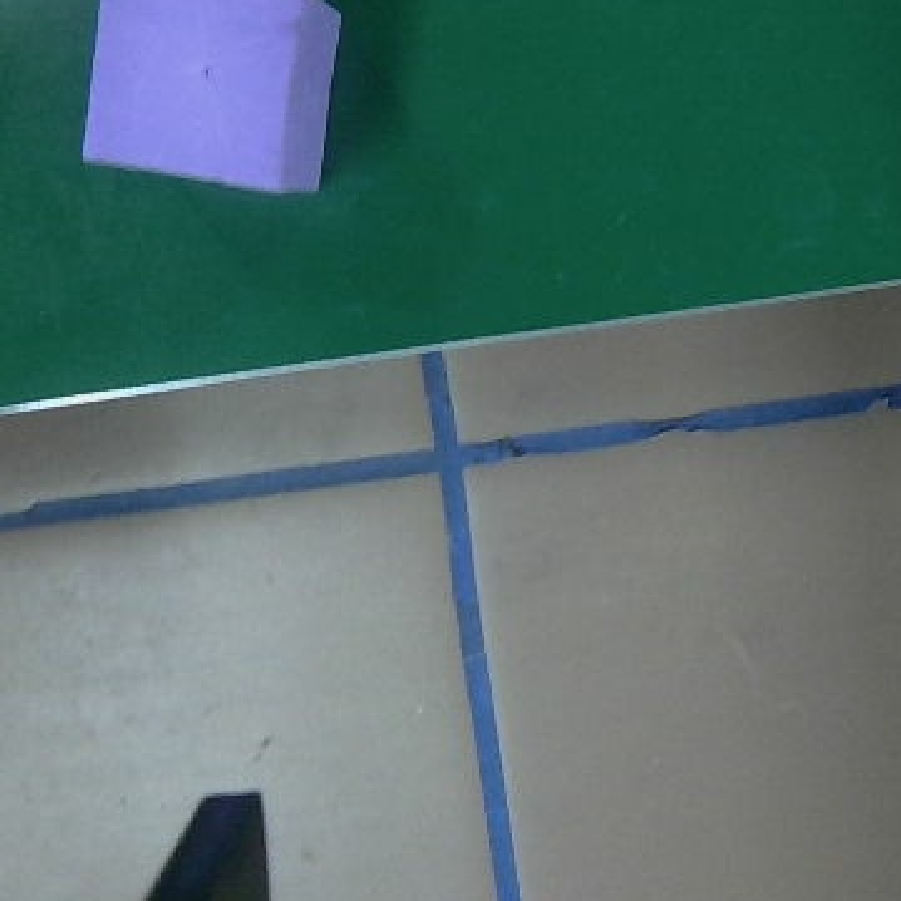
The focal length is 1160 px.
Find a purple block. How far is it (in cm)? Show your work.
Pixel: (212, 58)
Edge pixels: (94, 57), (328, 90)
Size in the image = √((328 - 94)² + (90 - 57)²) = 236 px
Physical size ≈ 6.8 cm
Distance from the camera = focal length · physical size / size in the image = 1160 · 6.8 / 236 = 33.4 cm
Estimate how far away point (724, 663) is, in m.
0.462
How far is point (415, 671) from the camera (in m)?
0.476
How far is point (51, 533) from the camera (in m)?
0.487
